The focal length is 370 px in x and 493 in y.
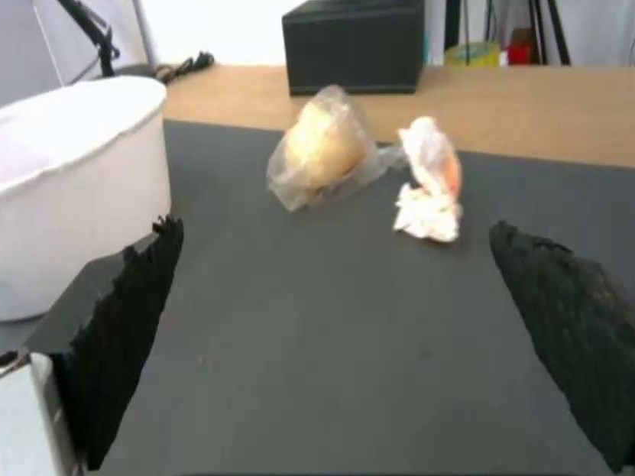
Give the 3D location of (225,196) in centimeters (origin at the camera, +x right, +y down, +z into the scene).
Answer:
(-9.8, -3.4, 39.6)

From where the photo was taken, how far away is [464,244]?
12.02 inches

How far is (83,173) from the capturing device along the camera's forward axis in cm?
26.4

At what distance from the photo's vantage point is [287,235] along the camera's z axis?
337mm

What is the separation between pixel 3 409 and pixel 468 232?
0.312 m

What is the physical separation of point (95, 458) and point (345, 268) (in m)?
0.236

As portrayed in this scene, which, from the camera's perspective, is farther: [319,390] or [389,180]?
[389,180]

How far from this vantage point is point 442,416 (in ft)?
0.695

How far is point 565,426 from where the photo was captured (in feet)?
0.661

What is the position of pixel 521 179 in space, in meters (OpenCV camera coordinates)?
(0.197, -0.042, 0.361)

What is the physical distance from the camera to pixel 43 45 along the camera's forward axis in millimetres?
1102

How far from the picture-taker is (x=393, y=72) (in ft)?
1.842

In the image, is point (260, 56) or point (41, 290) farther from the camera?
point (260, 56)

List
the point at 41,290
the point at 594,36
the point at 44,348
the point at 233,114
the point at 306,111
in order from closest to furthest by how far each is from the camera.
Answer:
1. the point at 44,348
2. the point at 41,290
3. the point at 306,111
4. the point at 233,114
5. the point at 594,36

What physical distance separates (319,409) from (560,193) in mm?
270

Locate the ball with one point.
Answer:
(325, 148)

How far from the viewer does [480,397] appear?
0.218 metres

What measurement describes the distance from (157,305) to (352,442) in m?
0.142
